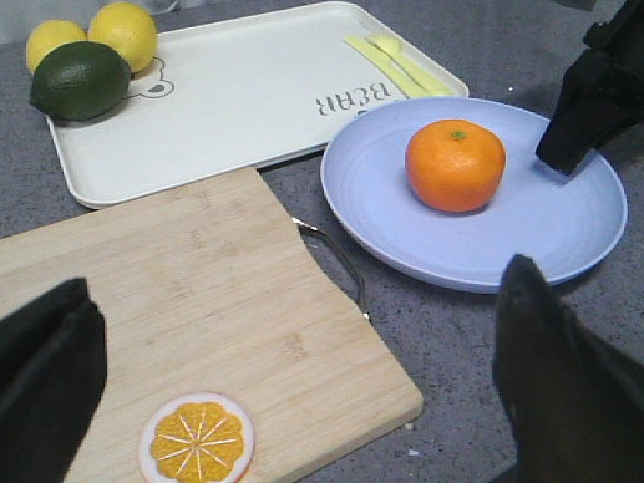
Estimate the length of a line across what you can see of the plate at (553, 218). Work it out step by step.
Real span ~ 21.9 cm
Edges: (322, 160), (623, 229)
Apparent span = sqrt((623 - 322)**2 + (229 - 160)**2) = 309 px
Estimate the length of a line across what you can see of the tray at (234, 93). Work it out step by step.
Real span ~ 32.3 cm
Edges: (54, 140), (364, 61)
Apparent span = sqrt((364 - 54)**2 + (140 - 61)**2) = 320 px
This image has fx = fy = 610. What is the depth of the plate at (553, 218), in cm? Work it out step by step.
Depth = focal length * real span / apparent span = 610 * 21.9 / 309 = 43.2 cm
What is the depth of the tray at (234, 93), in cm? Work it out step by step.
Depth = focal length * real span / apparent span = 610 * 32.3 / 320 = 61.6 cm
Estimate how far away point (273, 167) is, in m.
0.521
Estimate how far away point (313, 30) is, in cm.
72.1
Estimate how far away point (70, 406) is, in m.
0.090
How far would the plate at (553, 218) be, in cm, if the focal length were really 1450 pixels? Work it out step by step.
Depth = focal length * real span / apparent span = 1450 * 21.9 / 309 = 102.8 cm
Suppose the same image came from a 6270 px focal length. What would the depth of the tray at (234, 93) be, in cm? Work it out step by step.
Depth = focal length * real span / apparent span = 6270 * 32.3 / 320 = 632.9 cm
